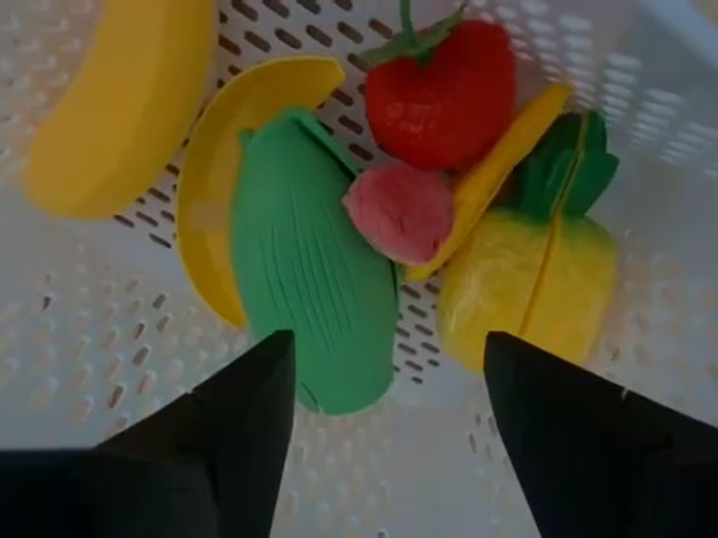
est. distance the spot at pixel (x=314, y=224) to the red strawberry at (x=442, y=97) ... 0.045 m.
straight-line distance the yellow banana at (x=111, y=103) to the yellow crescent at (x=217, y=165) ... 0.033 m.
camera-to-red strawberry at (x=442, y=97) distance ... 0.123 m.
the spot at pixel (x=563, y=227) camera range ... 0.135 m.
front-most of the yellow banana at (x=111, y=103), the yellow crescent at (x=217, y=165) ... The yellow banana.
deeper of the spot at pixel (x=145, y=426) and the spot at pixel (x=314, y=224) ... The spot at pixel (x=314, y=224).
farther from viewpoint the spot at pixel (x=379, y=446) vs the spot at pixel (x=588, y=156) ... The spot at pixel (x=379, y=446).
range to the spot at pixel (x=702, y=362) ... 0.194 m.
